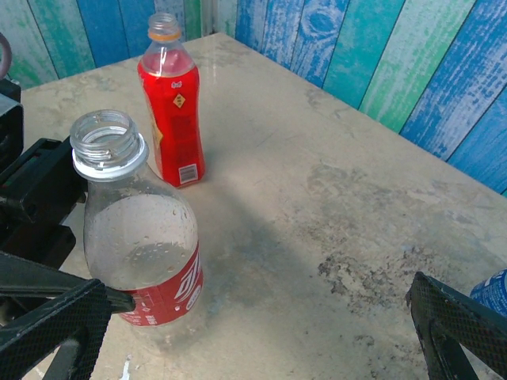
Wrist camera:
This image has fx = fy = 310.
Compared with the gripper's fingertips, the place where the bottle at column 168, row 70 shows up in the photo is higher.
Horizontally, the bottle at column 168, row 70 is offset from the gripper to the left.
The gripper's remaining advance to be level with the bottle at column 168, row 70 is 26.2 centimetres.
